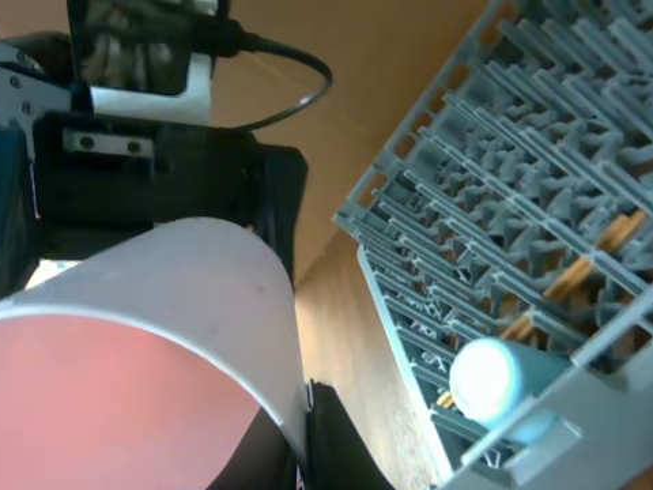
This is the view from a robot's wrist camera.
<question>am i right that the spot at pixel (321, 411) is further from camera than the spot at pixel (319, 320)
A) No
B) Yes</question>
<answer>A)</answer>
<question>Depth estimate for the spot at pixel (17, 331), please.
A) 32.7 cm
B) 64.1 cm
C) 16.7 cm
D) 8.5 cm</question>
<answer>D)</answer>
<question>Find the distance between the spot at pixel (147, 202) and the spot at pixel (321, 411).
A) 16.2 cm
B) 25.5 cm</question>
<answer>A)</answer>
